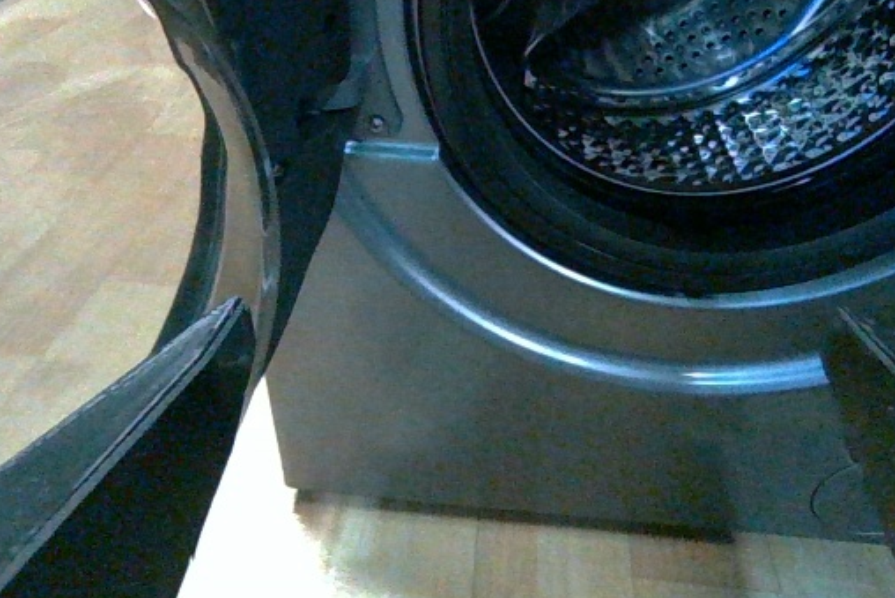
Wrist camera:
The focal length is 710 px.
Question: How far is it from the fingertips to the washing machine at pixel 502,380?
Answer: Approximately 42.1 centimetres.

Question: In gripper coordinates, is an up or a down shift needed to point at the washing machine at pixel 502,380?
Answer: Down.

